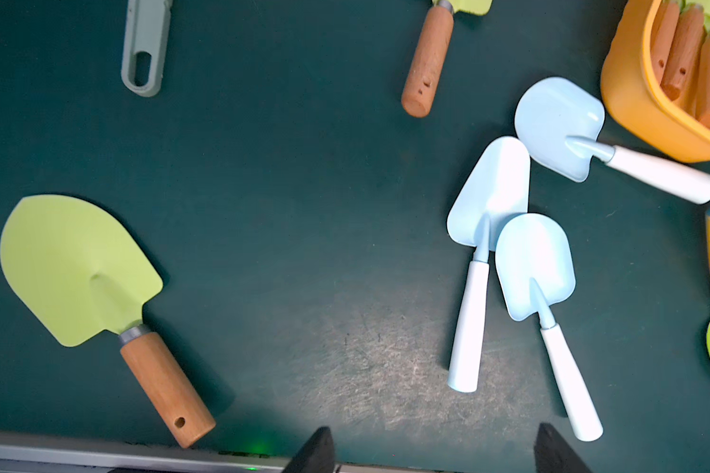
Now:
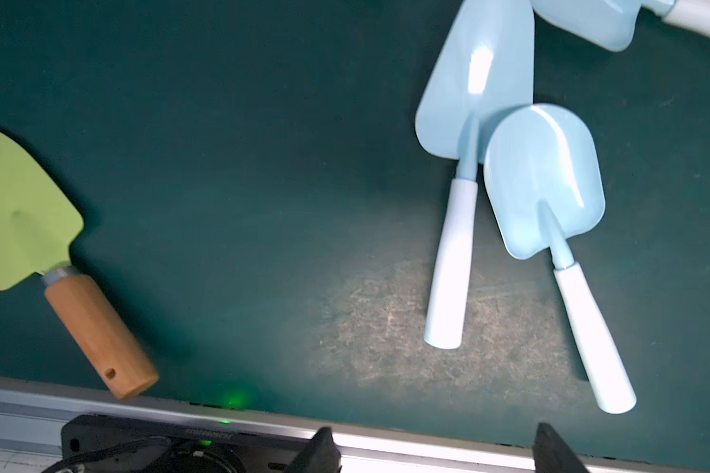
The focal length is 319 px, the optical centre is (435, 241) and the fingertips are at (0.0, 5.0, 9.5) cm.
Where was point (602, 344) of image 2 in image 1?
[577, 386]
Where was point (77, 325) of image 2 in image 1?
[151, 378]
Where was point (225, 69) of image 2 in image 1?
[304, 174]
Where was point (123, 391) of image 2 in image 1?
[191, 438]
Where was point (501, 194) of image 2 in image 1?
[506, 273]
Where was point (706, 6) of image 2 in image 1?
[631, 159]
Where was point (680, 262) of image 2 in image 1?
[625, 323]
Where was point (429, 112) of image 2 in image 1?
[456, 213]
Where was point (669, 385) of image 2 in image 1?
[622, 419]
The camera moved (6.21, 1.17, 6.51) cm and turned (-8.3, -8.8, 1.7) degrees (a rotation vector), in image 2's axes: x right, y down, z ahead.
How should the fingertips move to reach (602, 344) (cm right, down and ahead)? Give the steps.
In image 1: (577, 386)
Lens distortion: small
Corrected for the turn = (577, 386) rotated by (8.3, 8.8, -1.7) degrees = (634, 338)
Parallax in x = 634 - 602 = 32 px
Pixels from centre = 634 - 435 = 199 px
Depth = (focal length * move right - pixels from centre * move ahead) / parallax = (319 * 6.21 - 199 * 6.51) / 32 = (1980.99 - 1295.49) / 32 = 685.5 / 32 = 21.4 cm
Right of the camera ≈ 11.2 cm
Down from the camera ≈ 6.5 cm
From the fingertips = (right, down, depth) - fingertips = (11.2, 6.5, 21.4) - (0.0, 5.0, 9.5) = (11.2, 1.5, 11.9) cm
Between the fingers? no
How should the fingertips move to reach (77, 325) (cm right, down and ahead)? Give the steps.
In image 1: (151, 378)
Lens distortion: small
Corrected for the turn = (151, 378) rotated by (8.3, 8.8, -1.7) degrees = (242, 321)
Parallax in x = 242 - 77 = 165 px
Pixels from centre = 242 - 435 = -193 px
Depth = (focal length * move right - pixels from centre * move ahead) / parallax = (319 * 6.21 - (-193) * 6.51) / 165 = (1980.99 - (-1256.43)) / 165 = 3237.42 / 165 = 19.6 cm
Right of the camera ≈ -22.1 cm
Down from the camera ≈ 4.8 cm
From the fingertips = (right, down, depth) - fingertips = (-22.1, 4.8, 19.6) - (0.0, 5.0, 9.5) = (-22.1, -0.2, 10.1) cm
Between the fingers? no
